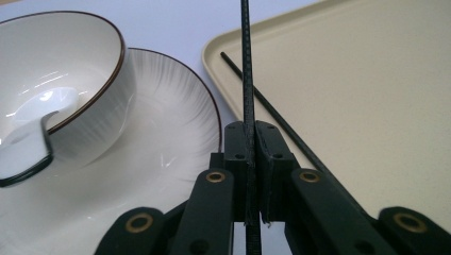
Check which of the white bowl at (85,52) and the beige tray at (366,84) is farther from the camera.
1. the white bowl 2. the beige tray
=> 2
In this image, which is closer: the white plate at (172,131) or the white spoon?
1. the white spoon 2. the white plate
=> 1
